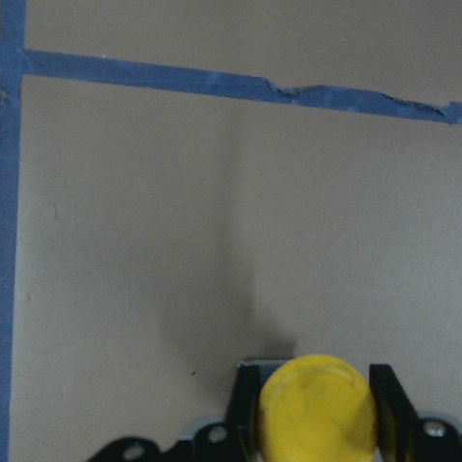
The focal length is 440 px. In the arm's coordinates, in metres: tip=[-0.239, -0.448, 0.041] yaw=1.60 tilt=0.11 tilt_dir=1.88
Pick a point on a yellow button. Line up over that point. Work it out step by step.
Yellow button: at (318, 414)
Spot straight below the gripper: (314, 395)
Offset right in the picture ≈ -0.002 m
Offset up in the picture ≈ 0.004 m
Picture right, in the arm's axes = (cos(yaw), sin(yaw)) = (cos(1.60), sin(1.60)) = (-0.029, 1.000)
Picture up, in the arm's axes = (-sin(yaw), cos(yaw)) = (-1.000, -0.029)
Move = offset right × picture right + offset up × picture up = -0.002 × (-0.029, 1.000) + 0.004 × (-1.000, -0.029) = (-0.004, -0.002) m
Goal = tip + move = (-0.239, -0.448) + (-0.004, -0.002) = (-0.243, -0.450) m
Distance to move = √((-0.004)² + (-0.002)²) = 0.004 m
Already lined up (within 0.02 m)? 0.004 < 0.02, so yes
